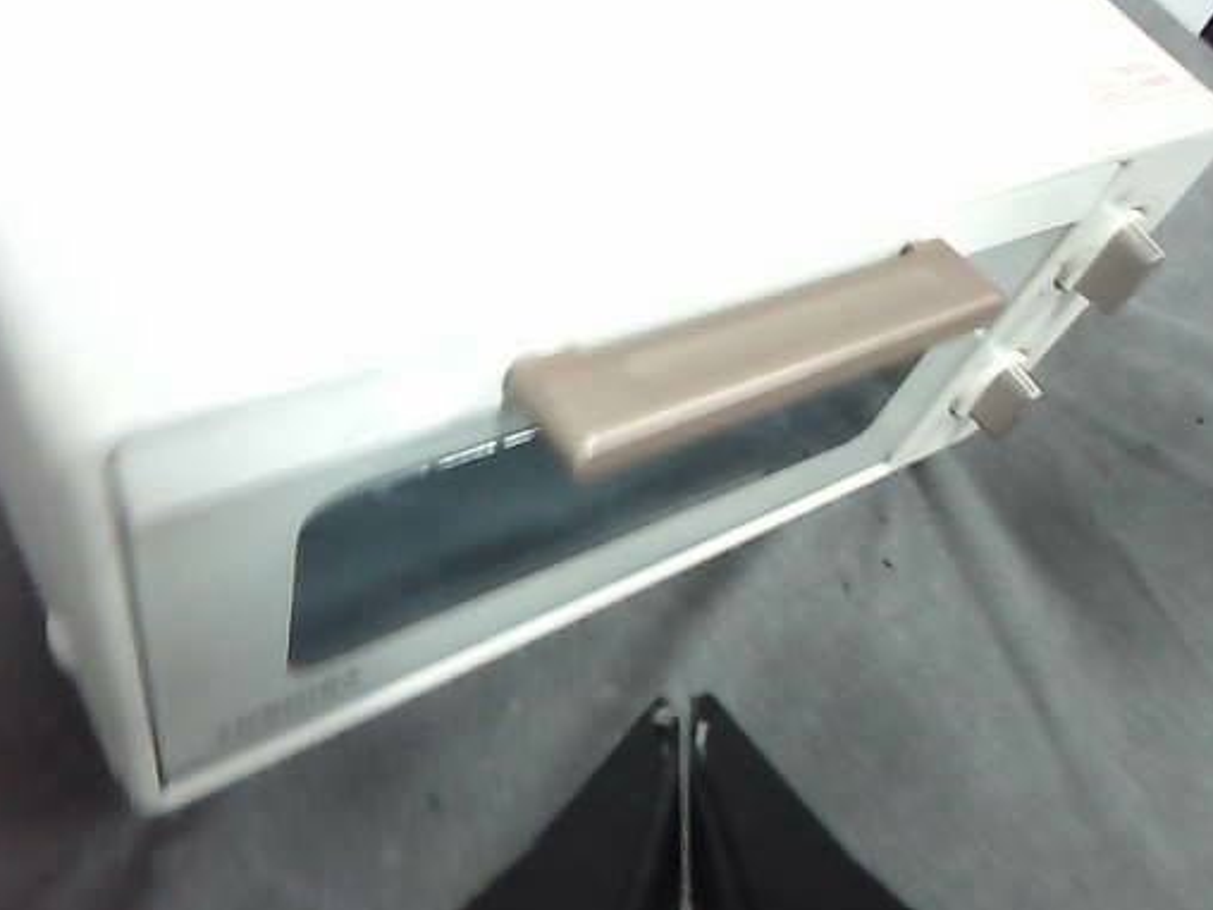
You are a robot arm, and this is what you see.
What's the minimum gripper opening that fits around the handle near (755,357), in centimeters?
Roughly 2.6 cm.

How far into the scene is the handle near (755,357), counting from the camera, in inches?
The handle near (755,357) sits about 9.5 in away.

